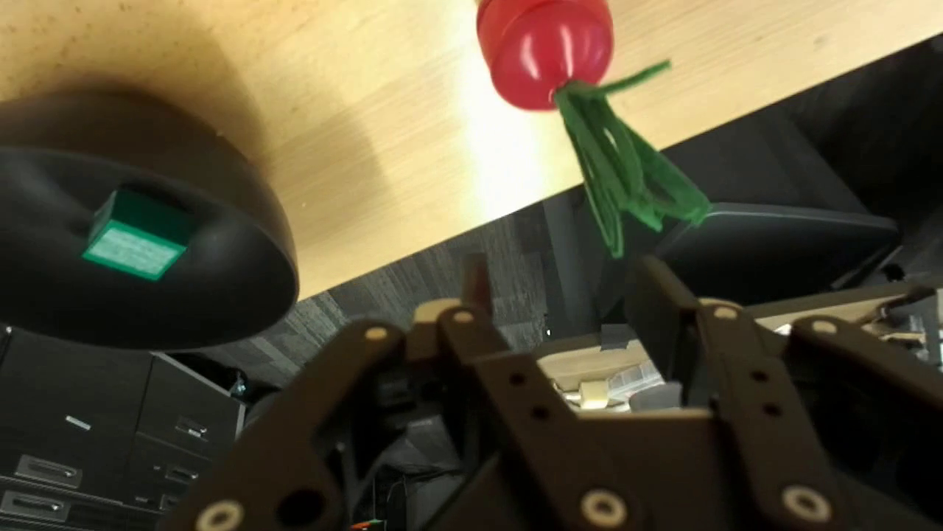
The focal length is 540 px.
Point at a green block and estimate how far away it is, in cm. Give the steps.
Location: (142, 229)
Opposite edges: (127, 273), (152, 199)
Size in pixels = √((152 − 127)² + (273 − 199)²) = 78 px
True size ≈ 4.5 cm
Depth = focal length × true size / size in pixels = 540 × 4.5 / 78 = 31.2 cm
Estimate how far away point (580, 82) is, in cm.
21.0
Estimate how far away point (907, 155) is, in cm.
149.3
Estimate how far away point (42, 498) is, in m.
1.490
